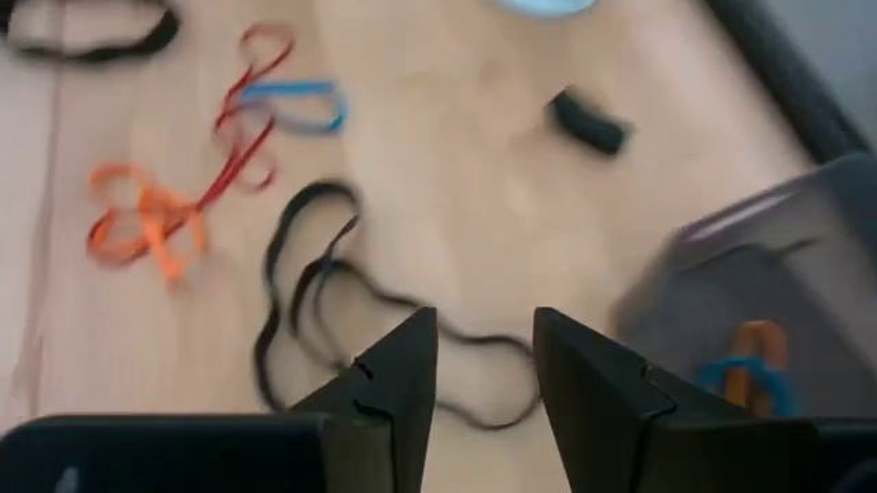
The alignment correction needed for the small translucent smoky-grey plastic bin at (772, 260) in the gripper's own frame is 19.1 cm to the right and 4.5 cm down.
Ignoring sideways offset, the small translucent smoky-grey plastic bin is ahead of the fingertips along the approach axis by 15.3 cm.
